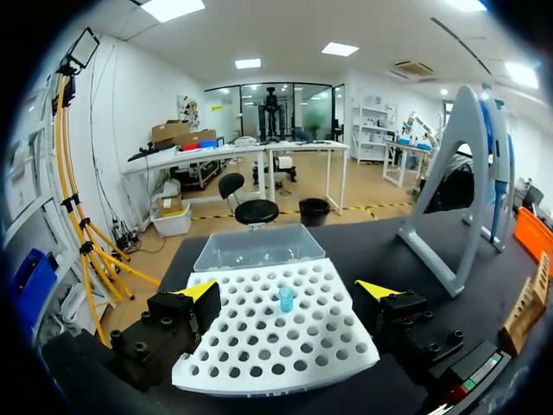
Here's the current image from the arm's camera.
At what distance from the camera does the surface at (221, 151) appear in m? Tell me briefly.
Answer: Around 1.41 m.
Is the distance from the camera to the surface at (306, 188) smaller than the distance from the camera to the surface at (317, 164)?
Answer: yes
Say the depth of the surface at (324, 317). In m, please. Answer in a sentence.
Answer: I'd say 0.11 m.
From this vantage point, how far off is the surface at (348, 91) in m? Answer in a sentence.
Answer: It's 3.72 m away.
